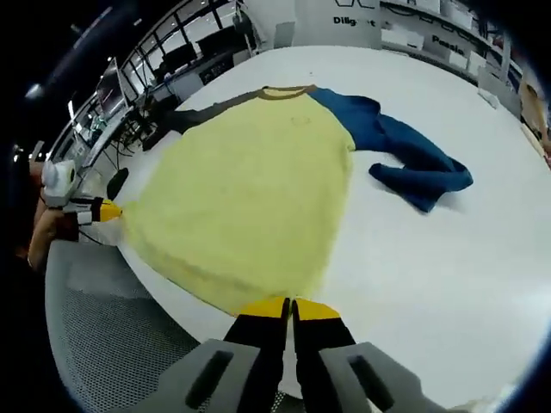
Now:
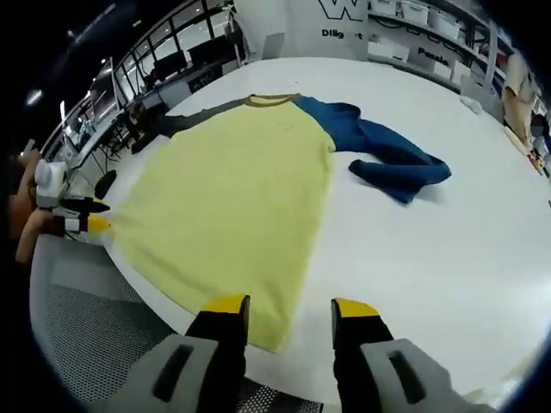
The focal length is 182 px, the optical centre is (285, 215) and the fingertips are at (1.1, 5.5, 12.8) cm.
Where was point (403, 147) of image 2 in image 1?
[424, 148]
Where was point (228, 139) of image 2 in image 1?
[242, 136]
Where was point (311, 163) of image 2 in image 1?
[329, 162]
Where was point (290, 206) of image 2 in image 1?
[308, 206]
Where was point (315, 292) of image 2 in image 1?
[333, 294]
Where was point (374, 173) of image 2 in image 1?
[395, 178]
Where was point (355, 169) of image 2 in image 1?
[374, 172]
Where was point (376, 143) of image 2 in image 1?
[397, 142]
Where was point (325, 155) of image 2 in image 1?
[344, 154]
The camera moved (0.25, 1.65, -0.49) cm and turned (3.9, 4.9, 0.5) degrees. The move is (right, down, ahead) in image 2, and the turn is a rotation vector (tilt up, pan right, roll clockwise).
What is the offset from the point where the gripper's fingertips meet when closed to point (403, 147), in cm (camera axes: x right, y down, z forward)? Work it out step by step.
Match in image 1: (424, 148)
Lens distortion: too large to triangulate
Depth ≈ 19.1 cm
Right of the camera ≈ 15.6 cm
Down from the camera ≈ -8.9 cm
From the fingertips = (right, down, depth) - fingertips = (15.6, -8.9, 19.1) - (1.1, 5.5, 12.8) = (14.5, -14.4, 6.3) cm
Between the fingers? no
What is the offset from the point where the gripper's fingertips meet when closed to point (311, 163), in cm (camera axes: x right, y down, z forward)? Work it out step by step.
Match in image 1: (329, 162)
Lens distortion: too large to triangulate
Depth ≈ 22.1 cm
Right of the camera ≈ 3.3 cm
Down from the camera ≈ -6.5 cm
From the fingertips = (right, down, depth) - fingertips = (3.3, -6.5, 22.1) - (1.1, 5.5, 12.8) = (2.2, -12.0, 9.3) cm
Between the fingers? no
